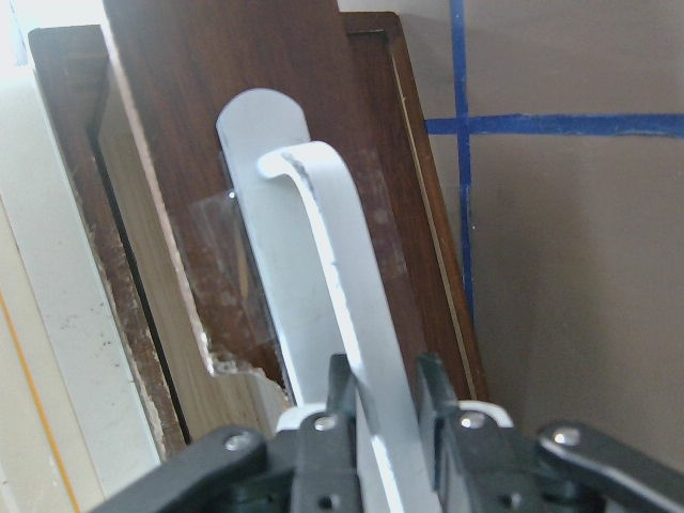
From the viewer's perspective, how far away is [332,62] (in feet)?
0.56

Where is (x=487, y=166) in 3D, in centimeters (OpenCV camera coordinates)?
(7.9, -5.1, 28.9)

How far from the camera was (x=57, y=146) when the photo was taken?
223 mm

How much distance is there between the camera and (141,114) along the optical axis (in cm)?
14.1

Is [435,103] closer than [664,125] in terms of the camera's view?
No

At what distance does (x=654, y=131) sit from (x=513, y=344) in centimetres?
15.4

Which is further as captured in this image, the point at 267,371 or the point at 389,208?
the point at 389,208

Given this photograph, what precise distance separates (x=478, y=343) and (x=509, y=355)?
0.98 inches

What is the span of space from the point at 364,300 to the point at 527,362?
0.21 m

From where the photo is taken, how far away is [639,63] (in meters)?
0.21

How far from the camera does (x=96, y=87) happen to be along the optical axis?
22.7 centimetres

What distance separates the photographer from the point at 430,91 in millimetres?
309

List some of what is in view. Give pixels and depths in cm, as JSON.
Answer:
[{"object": "white bar", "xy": [343, 267], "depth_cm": 13.2}]

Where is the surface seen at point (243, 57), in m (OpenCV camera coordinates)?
(-0.033, -0.061, 0.155)

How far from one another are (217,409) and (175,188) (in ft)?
0.47

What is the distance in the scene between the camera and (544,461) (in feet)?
0.34

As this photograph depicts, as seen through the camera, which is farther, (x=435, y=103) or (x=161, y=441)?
(x=435, y=103)

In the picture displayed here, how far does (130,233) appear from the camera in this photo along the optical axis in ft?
0.76
